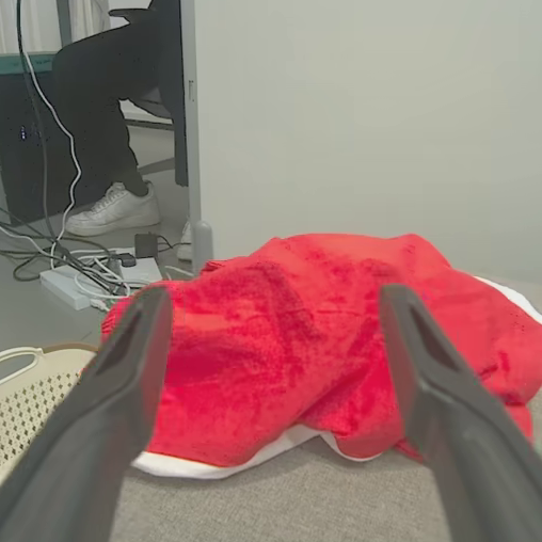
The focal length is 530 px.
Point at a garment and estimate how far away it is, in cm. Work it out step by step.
Position in the image: (279, 369)
Edge pixels: (334, 235), (350, 457)
Apparent span = √((350 − 334)² + (457 − 235)²) = 223 px
Actual span ≈ 12.3 cm
Distance from the camera = focal length × actual span ÷ apparent span = 530 × 12.3 ÷ 223 = 29.2 cm
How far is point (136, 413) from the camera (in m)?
0.080
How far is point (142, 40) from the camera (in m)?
1.469
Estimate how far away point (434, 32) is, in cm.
72.8
